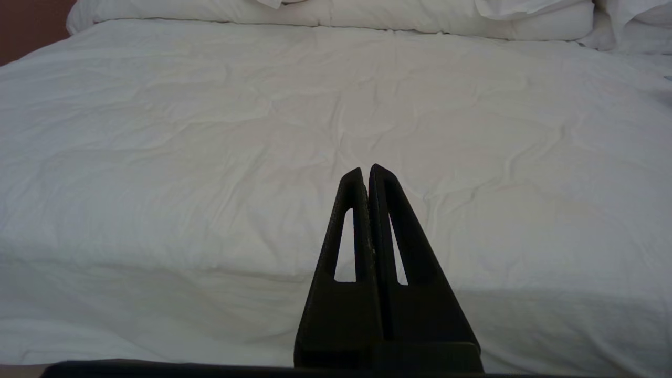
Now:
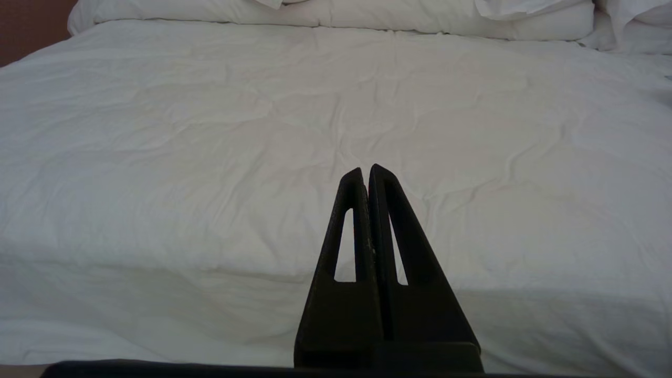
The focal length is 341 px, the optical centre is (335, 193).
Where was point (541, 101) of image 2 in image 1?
[541, 101]
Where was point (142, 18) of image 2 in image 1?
[141, 18]
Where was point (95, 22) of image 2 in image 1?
[95, 21]
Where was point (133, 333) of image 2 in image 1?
[133, 333]
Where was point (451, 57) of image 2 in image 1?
[451, 57]
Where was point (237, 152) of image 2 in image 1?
[237, 152]
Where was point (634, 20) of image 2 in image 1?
[634, 19]
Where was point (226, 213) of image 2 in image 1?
[226, 213]
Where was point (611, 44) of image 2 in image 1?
[610, 44]
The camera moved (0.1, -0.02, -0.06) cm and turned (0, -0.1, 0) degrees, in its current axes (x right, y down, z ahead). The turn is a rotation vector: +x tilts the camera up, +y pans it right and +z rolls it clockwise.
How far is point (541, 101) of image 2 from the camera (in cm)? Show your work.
In image 1: (541, 101)
Lens distortion: small
With the camera's turn undone = (541, 101) rotated by (0, 0.1, 0) degrees = (542, 101)
Disparity in x = 542 - 541 = 1 px, too small to triangulate
Depth ≈ 78.8 cm
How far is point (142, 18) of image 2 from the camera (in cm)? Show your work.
In image 1: (141, 18)
Lens distortion: small
With the camera's turn undone = (141, 18) rotated by (0, 0.1, 0) degrees = (142, 18)
Disparity in x = 142 - 142 = 0 px, too small to triangulate
Depth ≈ 106.7 cm
